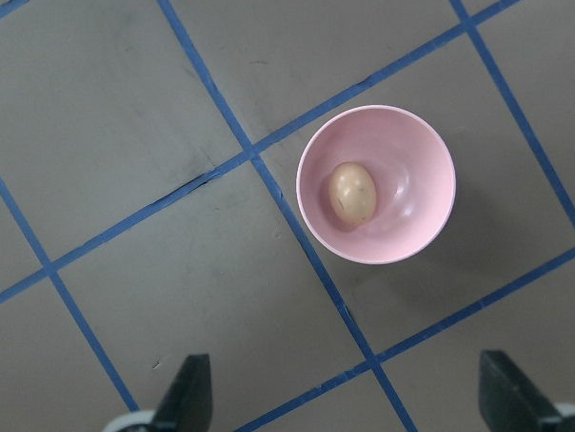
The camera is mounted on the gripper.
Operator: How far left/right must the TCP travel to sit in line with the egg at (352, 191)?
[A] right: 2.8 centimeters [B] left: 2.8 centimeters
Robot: A
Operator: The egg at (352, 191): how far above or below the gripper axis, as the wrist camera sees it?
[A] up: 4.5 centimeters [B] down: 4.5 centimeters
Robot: A
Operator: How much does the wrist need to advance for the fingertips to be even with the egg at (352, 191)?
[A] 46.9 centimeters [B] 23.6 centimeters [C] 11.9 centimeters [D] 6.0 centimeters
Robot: B
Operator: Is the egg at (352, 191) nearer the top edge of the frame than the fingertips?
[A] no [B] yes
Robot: B
